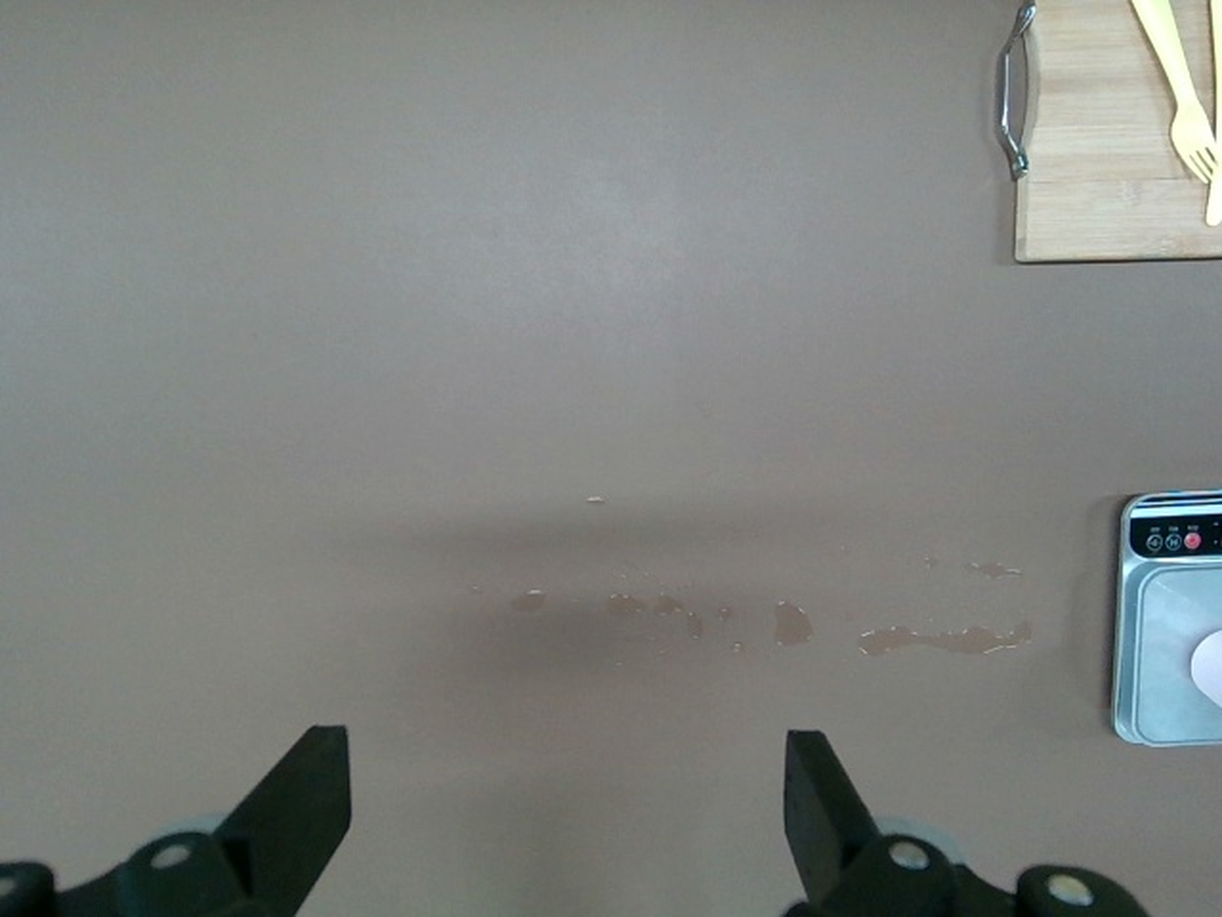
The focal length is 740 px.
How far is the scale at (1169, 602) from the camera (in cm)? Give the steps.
Actual size ~ 19.3 cm
Edge pixels: (1167, 493), (1167, 744)
Size in pixels = 744 - 493 = 251 px
Depth = focal length * actual size / size in pixels = 740 * 19.3 / 251 = 56.9 cm
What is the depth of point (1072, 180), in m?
0.54
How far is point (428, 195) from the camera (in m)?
0.54
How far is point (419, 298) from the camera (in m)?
0.55
